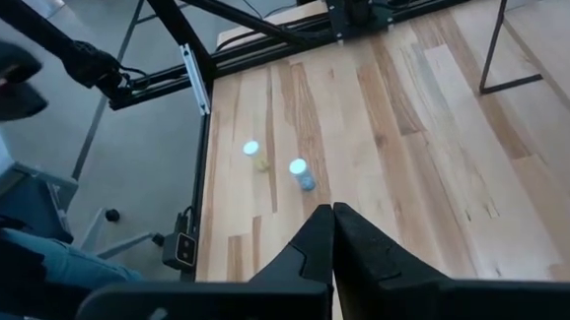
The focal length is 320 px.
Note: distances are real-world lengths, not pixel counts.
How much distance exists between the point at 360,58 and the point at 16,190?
1516 mm

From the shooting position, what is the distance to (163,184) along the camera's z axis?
1.95 meters

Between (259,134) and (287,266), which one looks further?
(259,134)

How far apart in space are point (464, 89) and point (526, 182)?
194 millimetres

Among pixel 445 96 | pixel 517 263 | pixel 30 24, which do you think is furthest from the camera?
pixel 30 24

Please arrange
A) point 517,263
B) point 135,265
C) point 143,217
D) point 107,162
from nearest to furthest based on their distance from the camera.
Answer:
point 517,263 → point 135,265 → point 143,217 → point 107,162

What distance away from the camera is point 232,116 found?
0.70 meters

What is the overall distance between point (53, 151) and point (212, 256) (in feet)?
8.67

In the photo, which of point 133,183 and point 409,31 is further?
point 133,183

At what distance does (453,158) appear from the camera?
47.7cm

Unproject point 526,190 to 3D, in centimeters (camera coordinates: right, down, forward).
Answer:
(32.7, 4.1, 41.6)

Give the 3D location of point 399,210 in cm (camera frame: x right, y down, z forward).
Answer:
(16.9, 7.4, 46.3)

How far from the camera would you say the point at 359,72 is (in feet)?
2.12

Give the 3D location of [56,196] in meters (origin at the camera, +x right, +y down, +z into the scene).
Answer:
(-0.939, 0.151, 1.354)

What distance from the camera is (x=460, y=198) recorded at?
0.44 meters

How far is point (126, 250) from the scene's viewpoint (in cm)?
176.6

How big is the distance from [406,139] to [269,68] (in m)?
0.37

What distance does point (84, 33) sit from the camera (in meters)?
3.63

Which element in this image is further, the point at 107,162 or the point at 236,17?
the point at 107,162

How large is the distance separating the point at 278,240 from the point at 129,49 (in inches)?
126.24

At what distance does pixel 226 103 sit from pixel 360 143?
0.34 metres

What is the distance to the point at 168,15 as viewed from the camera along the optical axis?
650 millimetres

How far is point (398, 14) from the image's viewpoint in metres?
0.68
